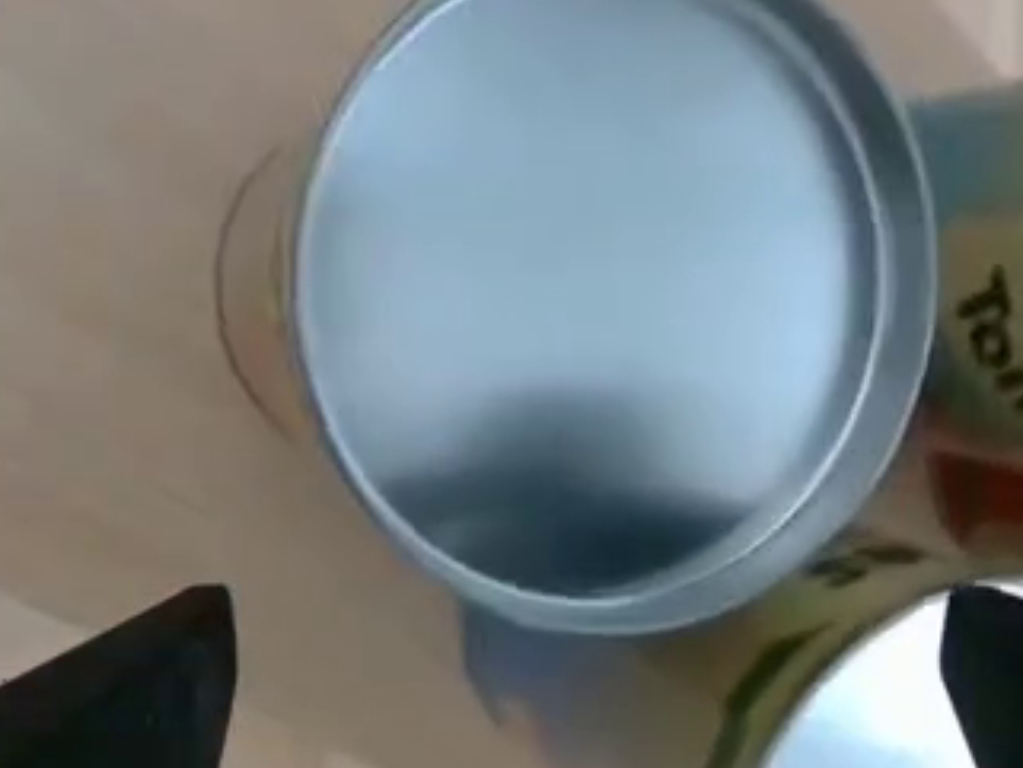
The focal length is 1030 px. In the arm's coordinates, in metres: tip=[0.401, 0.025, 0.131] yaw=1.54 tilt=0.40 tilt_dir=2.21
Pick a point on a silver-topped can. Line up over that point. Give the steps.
Silver-topped can: at (747, 740)
Where the gripper would land: (608, 622)
Error right in the image ≈ 0.017 m
Error up in the image ≈ -0.015 m
Image right, in the arm's axes = (cos(yaw), sin(yaw)) = (cos(1.54), sin(1.54)) = (0.031, 1.000)
Image up, in the arm's axes = (-sin(yaw), cos(yaw)) = (-1.000, 0.031)
Move = error right × image right + error up × image up = 0.017 × (0.031, 1.000) + (-0.015) × (-1.000, 0.031) = (0.016, 0.017) m
New position = tip + move = (0.401, 0.025) + (0.016, 0.017) = (0.417, 0.042) m
Distance to move = √(0.016² + 0.017²) = 0.023 m
Lined up before the move (within 0.02 m)? 0.023 ≥ 0.02, so no
